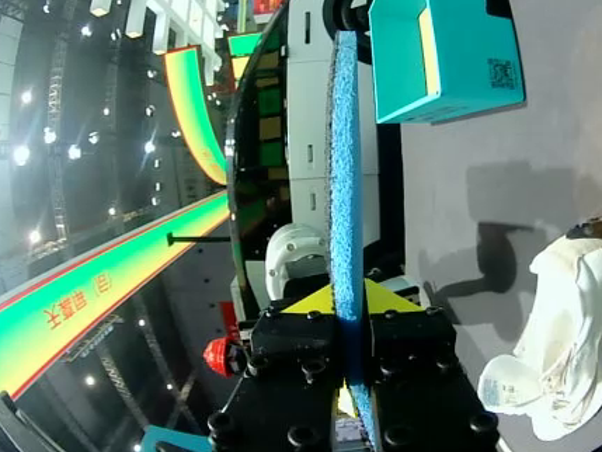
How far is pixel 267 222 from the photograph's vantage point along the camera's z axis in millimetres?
2865

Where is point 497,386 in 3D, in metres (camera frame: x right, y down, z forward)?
(0.173, 0.166, 0.209)

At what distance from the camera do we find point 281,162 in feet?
8.930

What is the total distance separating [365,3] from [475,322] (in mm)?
2854

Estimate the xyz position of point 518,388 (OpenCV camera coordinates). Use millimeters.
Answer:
(194, 171, 200)

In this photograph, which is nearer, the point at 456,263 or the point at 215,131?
the point at 456,263

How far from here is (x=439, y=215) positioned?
0.670 m

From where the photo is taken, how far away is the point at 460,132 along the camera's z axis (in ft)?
1.650

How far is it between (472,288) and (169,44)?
8040mm

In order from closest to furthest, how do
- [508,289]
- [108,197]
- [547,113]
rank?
[547,113] → [508,289] → [108,197]

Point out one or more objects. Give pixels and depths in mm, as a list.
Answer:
- insole (347, 174): 84 mm

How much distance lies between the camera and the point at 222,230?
7.114 metres

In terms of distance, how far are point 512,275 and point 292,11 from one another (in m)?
2.797

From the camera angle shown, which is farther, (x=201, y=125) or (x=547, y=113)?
(x=201, y=125)

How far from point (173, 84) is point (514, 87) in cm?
722.9

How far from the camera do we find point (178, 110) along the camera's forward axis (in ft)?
20.160

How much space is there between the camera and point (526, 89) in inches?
11.06

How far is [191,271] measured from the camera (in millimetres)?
6934
